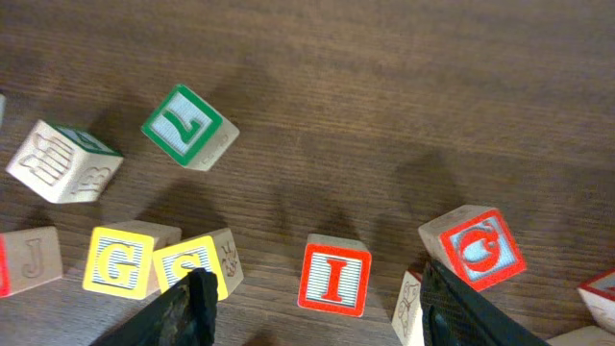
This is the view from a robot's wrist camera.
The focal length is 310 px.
> Is the cube @ (338, 256) less than 2 cm from the gripper's fingertips? (yes/no)
No
> What's the offset between my fingertips and the block @ (64, 163), per axis of my own frame?
11.8 cm left, 1.0 cm up and 6.7 cm forward in the hand's frame.
